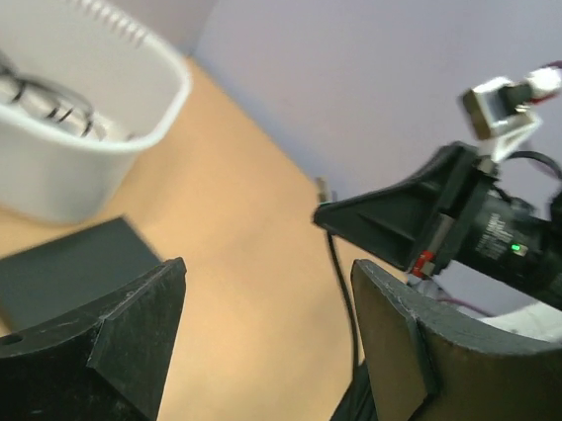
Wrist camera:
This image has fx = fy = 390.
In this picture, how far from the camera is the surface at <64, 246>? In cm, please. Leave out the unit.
38.6
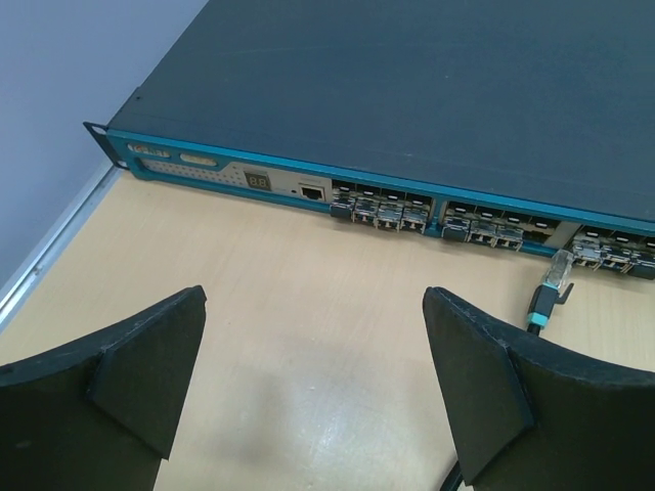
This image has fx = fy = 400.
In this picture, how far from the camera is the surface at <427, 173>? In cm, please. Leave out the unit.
21.4
